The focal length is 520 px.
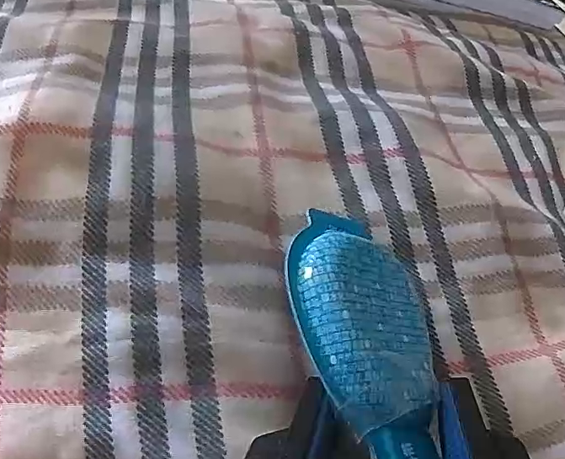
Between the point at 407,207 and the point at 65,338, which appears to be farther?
the point at 407,207

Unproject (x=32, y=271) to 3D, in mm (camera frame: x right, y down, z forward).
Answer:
(-66, 10, 125)

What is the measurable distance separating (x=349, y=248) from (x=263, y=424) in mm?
46

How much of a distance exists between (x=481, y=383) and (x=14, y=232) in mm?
134

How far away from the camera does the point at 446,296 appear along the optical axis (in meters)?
0.148

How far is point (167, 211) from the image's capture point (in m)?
0.142

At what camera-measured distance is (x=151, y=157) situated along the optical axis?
0.495ft

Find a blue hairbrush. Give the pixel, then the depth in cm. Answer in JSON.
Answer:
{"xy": [381, 375], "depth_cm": 10.2}

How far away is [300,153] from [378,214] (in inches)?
1.29

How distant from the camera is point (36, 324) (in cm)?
11.7

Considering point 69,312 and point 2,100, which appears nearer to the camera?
point 69,312

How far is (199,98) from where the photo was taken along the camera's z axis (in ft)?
0.579

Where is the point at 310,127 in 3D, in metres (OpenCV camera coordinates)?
(0.009, -0.035, 0.179)

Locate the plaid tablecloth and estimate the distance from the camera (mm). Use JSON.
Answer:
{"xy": [27, 147], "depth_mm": 142}

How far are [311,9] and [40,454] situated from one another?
221mm

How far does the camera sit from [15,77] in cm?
16.2

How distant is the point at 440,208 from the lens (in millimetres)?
167

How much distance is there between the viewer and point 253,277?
0.139 meters

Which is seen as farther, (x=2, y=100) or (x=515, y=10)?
(x=515, y=10)
